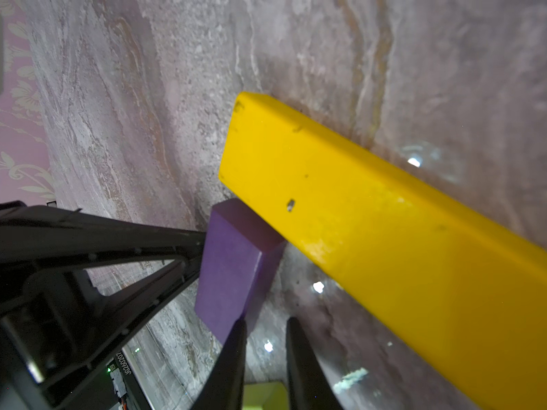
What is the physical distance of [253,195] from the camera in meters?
0.07

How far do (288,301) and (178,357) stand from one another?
14.7 centimetres

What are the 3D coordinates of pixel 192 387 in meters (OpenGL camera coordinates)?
(-0.066, -0.138, -0.185)

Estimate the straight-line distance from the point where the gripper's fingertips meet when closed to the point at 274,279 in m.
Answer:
0.02

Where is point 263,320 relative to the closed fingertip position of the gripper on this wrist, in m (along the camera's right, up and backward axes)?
(-0.001, -0.002, -0.013)

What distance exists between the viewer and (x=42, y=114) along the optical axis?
279 mm

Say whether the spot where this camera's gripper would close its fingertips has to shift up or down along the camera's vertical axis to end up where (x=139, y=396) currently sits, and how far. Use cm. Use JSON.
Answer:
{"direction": "down", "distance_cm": 17.9}

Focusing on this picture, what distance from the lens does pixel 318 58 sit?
0.216 ft

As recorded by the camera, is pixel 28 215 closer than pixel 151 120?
Yes

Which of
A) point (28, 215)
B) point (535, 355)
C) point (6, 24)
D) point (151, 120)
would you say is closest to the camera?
point (535, 355)

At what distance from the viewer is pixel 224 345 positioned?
0.08 m

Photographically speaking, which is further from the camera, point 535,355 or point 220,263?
point 220,263

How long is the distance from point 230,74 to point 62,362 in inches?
4.75

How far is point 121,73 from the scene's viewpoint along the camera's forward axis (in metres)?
0.14

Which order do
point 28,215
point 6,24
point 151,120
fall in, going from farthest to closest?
point 6,24
point 151,120
point 28,215

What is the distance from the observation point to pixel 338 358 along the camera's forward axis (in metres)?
0.09

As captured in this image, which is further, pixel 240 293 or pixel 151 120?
pixel 151 120

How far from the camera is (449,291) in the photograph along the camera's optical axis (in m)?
0.05

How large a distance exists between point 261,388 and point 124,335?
6.8 cm

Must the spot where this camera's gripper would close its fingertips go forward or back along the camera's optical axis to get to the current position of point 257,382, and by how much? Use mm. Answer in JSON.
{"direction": "forward", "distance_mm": 29}

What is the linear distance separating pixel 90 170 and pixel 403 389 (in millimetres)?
273

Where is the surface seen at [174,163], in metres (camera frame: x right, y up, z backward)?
(-0.054, 0.021, -0.124)

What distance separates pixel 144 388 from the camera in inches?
11.16

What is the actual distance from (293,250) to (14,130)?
18.61 inches

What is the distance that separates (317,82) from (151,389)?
13.33 inches

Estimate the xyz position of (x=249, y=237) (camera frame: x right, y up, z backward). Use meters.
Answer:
(-0.009, -0.011, -0.081)

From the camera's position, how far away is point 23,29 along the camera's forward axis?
0.899ft
